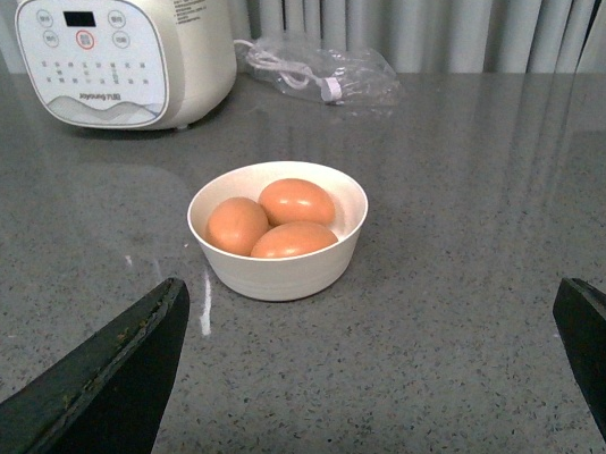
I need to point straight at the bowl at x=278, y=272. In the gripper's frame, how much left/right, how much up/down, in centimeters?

Left by 3.6 centimeters, down by 10.1 centimeters

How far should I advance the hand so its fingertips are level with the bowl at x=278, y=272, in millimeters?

Approx. 124 millimeters

